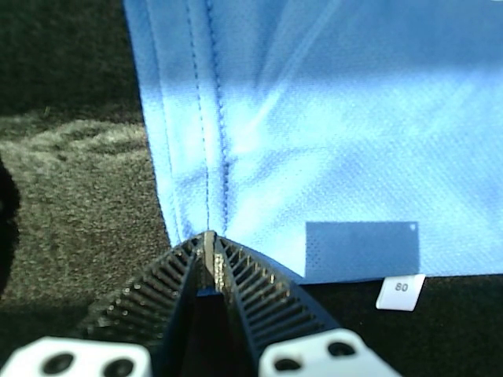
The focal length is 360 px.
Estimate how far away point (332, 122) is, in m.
0.126
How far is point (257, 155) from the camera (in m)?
0.127
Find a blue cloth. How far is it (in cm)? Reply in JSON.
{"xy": [295, 114], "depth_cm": 12.5}
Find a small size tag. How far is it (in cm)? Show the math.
Position in the image: (401, 290)
Endpoints: (381, 290), (419, 292)
Span in pixels = √((419 - 381)² + (292 - 290)²) = 38 px
Actual span ≈ 1.6 cm
Distance = focal length · actual span / span in pixels = 360 · 1.6 / 38 = 15.2 cm
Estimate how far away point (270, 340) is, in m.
0.080
